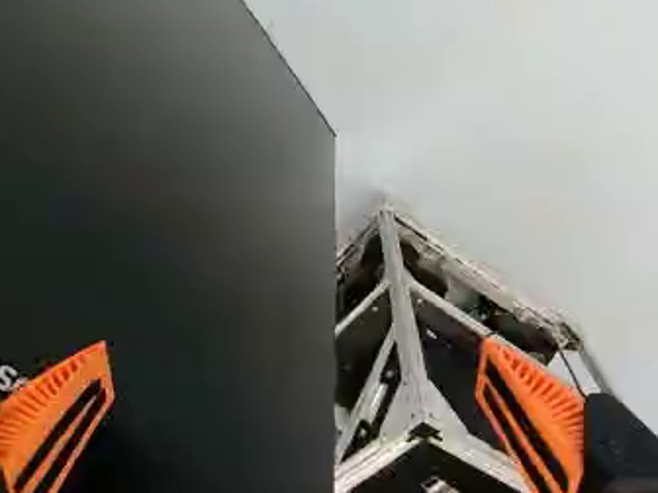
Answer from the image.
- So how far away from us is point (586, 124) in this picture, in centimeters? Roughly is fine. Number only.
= 86
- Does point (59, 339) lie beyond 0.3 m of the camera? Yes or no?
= no
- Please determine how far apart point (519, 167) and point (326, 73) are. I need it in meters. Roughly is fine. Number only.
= 0.40
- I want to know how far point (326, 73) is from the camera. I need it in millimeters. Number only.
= 814
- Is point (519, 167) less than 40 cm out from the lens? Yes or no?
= no
